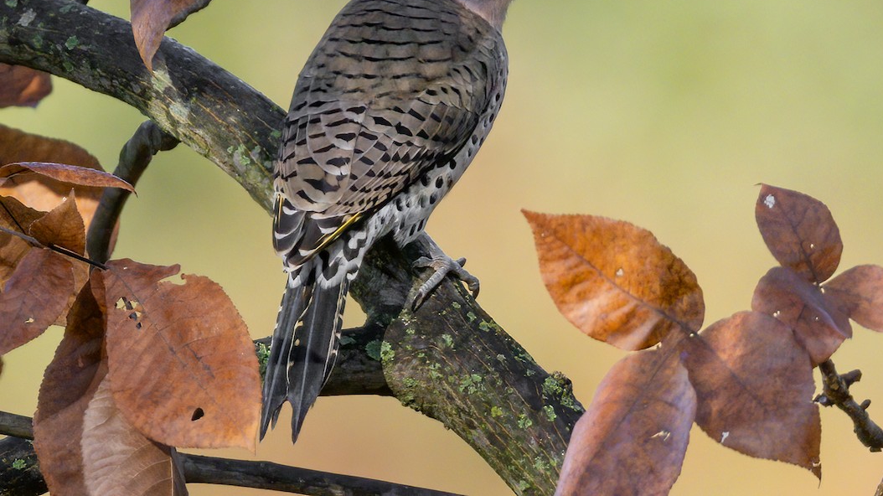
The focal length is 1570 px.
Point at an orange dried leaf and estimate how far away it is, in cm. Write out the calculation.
Pixel: (181, 358)
Edges: (122, 259), (233, 446)
Apparent size = sqrt((233 - 122)^2 + (446 - 259)^2) = 217 px
Real size ≈ 8.8 cm
Distance from the camera = focal length * real size / apparent size = 1570 * 8.8 / 217 = 63.7 cm
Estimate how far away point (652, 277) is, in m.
0.607
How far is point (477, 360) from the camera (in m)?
0.828
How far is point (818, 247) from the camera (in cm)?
62.0
